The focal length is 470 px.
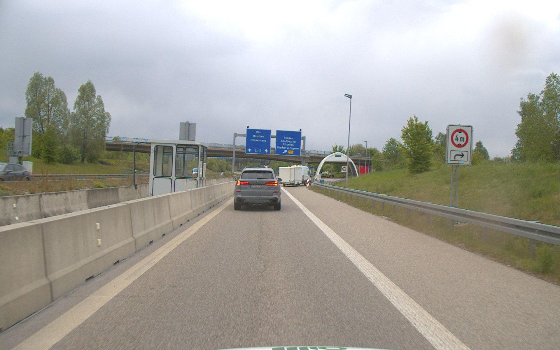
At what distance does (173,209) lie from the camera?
1284 centimetres

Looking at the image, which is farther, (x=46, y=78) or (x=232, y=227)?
(x=46, y=78)

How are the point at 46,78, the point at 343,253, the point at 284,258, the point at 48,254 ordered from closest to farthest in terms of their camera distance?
the point at 48,254
the point at 284,258
the point at 343,253
the point at 46,78

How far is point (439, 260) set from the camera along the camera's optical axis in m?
8.53

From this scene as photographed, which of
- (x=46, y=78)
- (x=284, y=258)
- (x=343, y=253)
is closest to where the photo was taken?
(x=284, y=258)

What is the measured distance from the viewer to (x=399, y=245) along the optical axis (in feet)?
34.1

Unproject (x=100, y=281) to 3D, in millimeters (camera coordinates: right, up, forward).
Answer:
(-2568, -1461, 6579)

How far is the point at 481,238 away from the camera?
1104 centimetres

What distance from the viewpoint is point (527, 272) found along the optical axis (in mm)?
7685

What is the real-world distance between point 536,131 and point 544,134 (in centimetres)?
155

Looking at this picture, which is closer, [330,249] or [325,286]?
[325,286]

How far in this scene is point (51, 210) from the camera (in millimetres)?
13940

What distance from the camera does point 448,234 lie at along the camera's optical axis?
40.0 ft

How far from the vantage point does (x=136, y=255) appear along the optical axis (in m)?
8.62

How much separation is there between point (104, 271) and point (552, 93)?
137 ft

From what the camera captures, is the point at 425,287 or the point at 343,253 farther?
the point at 343,253

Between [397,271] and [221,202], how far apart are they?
701 inches

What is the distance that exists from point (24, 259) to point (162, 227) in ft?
20.5

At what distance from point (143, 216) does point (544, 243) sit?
26.1ft

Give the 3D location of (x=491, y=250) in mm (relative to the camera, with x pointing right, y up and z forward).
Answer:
(4208, -1516, 9594)

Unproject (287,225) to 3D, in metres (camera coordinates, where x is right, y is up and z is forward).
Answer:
(0.09, -1.53, 14.29)

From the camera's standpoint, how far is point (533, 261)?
27.2 feet

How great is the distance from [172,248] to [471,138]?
1352cm
